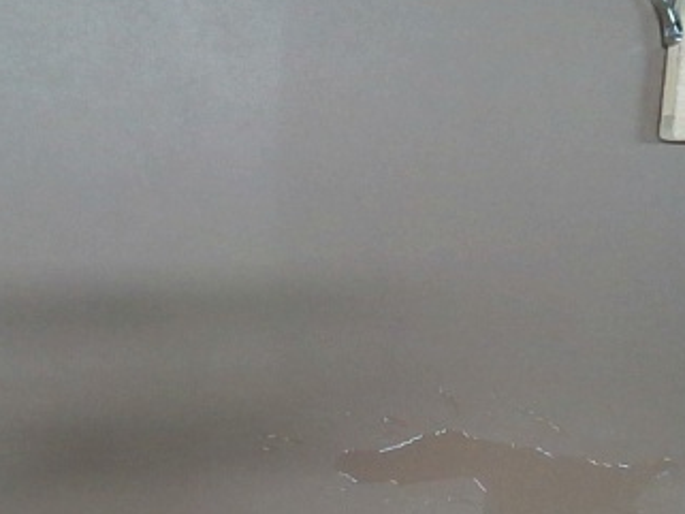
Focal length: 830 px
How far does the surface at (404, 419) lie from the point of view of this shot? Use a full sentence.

The z-distance from the camera to the surface at (404, 419) is 57.1cm.

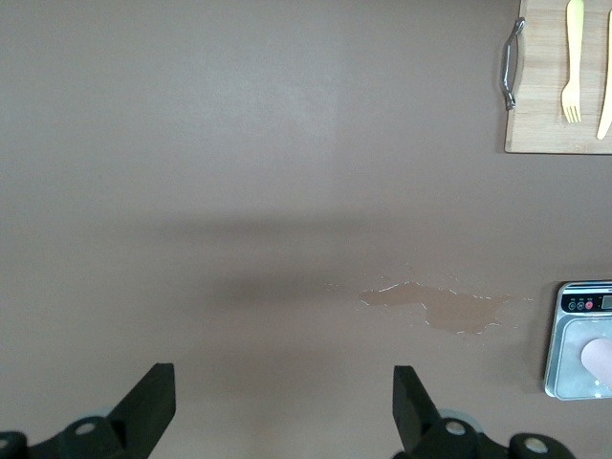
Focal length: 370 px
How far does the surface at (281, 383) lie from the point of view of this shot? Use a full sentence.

The z-distance from the camera to the surface at (281, 383) is 58.8cm.

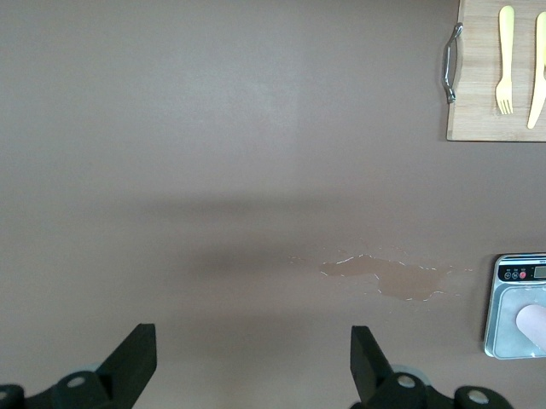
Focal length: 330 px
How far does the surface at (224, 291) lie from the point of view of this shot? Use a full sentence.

The z-distance from the camera to the surface at (224, 291) is 56.5cm.

